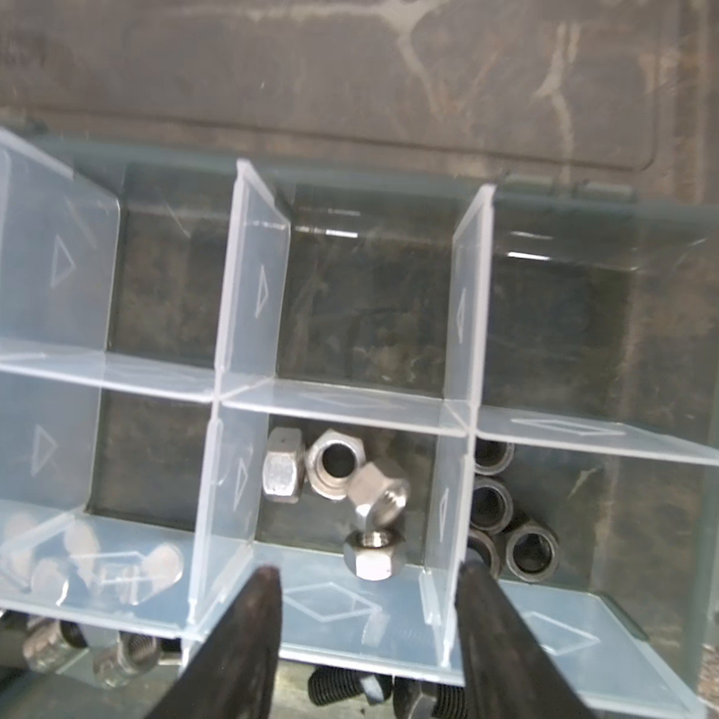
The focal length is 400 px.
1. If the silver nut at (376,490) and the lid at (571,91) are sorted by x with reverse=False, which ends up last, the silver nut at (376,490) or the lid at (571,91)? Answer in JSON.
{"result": "the lid"}
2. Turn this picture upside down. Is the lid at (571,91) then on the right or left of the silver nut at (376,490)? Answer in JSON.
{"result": "left"}
